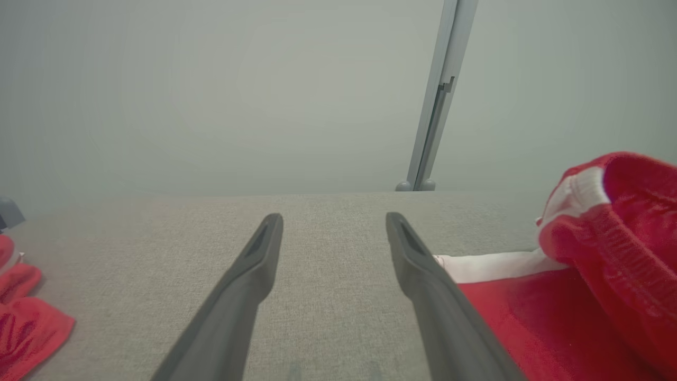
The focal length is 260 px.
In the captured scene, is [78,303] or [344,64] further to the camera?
[344,64]

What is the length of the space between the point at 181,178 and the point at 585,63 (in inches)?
39.74

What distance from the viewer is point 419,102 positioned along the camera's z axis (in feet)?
1.96

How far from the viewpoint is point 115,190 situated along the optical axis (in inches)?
22.86

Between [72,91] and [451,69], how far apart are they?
776 millimetres

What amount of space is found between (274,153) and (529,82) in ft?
2.09

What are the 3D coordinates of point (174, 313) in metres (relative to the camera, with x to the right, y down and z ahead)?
(-0.121, 0.081, 0.188)

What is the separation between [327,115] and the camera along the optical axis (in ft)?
1.89

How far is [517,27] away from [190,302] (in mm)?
766

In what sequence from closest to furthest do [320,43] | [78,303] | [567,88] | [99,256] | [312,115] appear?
1. [78,303]
2. [99,256]
3. [320,43]
4. [312,115]
5. [567,88]

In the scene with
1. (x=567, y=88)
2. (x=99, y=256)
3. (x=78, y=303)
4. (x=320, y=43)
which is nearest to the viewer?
(x=78, y=303)

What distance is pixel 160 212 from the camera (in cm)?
31.5

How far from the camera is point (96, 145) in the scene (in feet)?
1.72

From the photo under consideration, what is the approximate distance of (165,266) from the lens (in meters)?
0.23

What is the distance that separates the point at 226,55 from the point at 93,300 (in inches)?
18.27

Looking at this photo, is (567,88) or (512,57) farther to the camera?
(567,88)

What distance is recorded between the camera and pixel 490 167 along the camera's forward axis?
2.390 ft

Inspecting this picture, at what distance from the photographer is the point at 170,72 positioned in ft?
1.59

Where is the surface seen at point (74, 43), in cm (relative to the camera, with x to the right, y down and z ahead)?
(-47.2, -28.7, 43.0)

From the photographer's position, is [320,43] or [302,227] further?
[320,43]

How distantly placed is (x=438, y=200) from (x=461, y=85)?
1.260 ft

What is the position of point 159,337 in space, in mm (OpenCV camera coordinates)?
(-121, 91, 171)

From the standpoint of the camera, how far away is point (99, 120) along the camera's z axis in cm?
50.2
